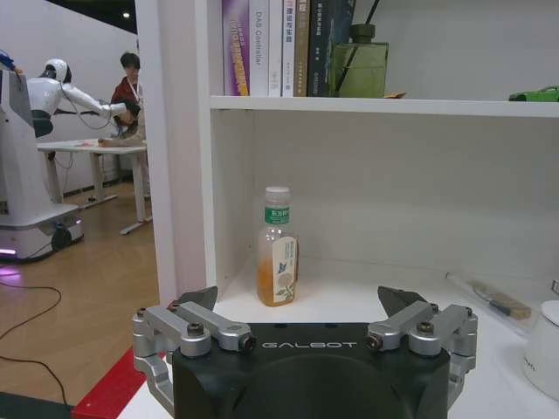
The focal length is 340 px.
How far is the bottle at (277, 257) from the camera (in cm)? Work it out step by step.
Physical span ≈ 20.6 cm
Edge pixels: (277, 187), (277, 305)
Span in pixels = 305 - 187 = 118 px
Depth = focal length × physical span / span in pixels = 340 × 20.6 / 118 = 59.4 cm
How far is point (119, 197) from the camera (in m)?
4.203
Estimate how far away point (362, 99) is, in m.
0.463
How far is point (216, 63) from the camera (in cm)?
51.7
